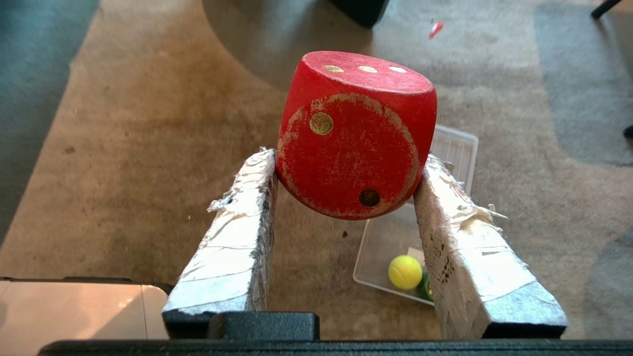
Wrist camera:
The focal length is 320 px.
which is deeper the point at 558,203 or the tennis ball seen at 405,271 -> The point at 558,203
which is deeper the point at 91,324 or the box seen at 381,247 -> The box seen at 381,247
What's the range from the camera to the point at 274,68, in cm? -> 85.9cm
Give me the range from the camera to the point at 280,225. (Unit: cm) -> 71.1cm
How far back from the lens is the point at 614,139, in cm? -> 79.3cm
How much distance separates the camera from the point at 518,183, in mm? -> 747mm
